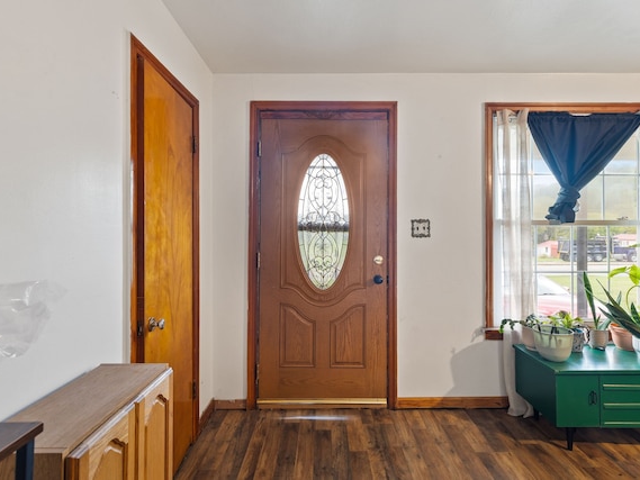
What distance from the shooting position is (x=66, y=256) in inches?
52.0

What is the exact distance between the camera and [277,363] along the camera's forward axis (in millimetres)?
2980

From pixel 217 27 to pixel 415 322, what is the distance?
2337 millimetres

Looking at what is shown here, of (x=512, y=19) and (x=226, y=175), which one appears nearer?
(x=512, y=19)

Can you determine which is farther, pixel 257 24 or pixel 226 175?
pixel 226 175

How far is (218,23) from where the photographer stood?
227 cm

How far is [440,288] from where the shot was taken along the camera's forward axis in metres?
2.97

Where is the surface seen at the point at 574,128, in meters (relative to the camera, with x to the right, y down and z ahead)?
(1.86, -0.81, 2.91)

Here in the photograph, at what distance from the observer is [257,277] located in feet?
9.77

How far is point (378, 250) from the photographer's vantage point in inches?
117

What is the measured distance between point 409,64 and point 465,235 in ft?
4.23

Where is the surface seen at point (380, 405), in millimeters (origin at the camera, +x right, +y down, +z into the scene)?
(450, 1219, 2958)

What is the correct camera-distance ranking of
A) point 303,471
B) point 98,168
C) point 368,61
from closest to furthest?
point 98,168
point 303,471
point 368,61

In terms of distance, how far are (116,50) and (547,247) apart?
297cm

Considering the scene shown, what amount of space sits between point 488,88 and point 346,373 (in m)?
2.36

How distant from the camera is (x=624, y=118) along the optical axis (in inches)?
114

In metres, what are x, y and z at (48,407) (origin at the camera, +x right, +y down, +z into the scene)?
(-0.72, 0.44, 1.08)

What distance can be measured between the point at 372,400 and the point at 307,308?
833mm

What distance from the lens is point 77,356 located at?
4.48 feet

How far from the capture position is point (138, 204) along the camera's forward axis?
5.87 feet

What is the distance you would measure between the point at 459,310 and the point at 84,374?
95.6 inches

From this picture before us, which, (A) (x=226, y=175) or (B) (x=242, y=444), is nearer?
(B) (x=242, y=444)

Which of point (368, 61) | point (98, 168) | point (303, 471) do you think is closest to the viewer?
point (98, 168)
